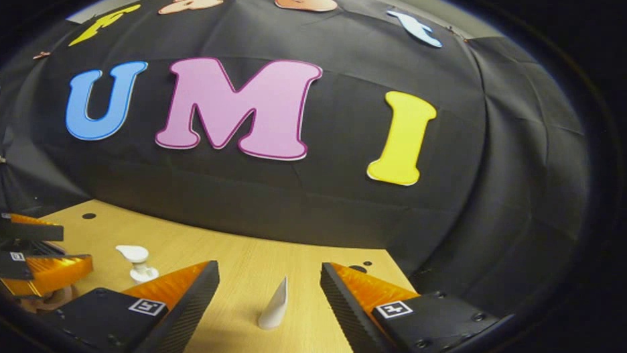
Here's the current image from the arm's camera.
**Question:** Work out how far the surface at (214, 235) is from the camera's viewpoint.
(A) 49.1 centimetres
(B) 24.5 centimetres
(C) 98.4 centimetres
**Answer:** (A) 49.1 centimetres

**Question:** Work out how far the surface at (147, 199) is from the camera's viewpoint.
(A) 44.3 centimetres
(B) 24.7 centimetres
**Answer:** (A) 44.3 centimetres

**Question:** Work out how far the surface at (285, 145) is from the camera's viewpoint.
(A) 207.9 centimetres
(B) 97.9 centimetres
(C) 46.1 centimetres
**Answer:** (C) 46.1 centimetres

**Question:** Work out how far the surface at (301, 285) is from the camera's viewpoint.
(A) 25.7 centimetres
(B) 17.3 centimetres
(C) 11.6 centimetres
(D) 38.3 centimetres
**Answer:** (D) 38.3 centimetres

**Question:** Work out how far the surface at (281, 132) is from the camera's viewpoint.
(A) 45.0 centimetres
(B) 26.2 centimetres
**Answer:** (A) 45.0 centimetres

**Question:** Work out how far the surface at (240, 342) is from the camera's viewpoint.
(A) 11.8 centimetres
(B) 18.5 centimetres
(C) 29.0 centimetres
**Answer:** (B) 18.5 centimetres

